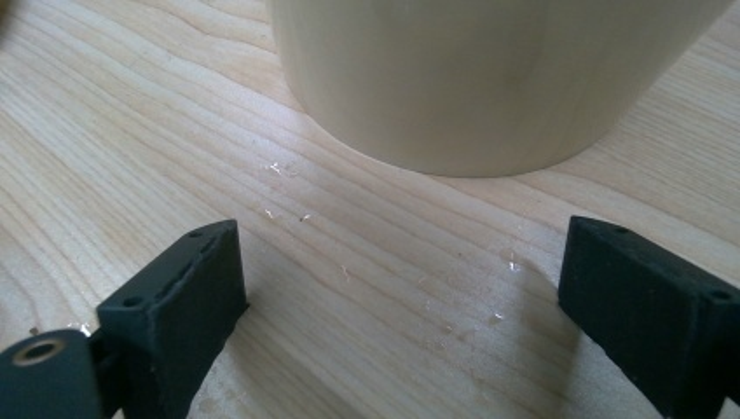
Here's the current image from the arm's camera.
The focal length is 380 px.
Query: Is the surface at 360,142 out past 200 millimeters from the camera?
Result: nope
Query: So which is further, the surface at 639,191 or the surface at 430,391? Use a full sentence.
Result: Between the surface at 639,191 and the surface at 430,391, the object deeper in the scene is the surface at 639,191.
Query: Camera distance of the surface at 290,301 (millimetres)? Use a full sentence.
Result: The surface at 290,301 sits 100 millimeters from the camera.
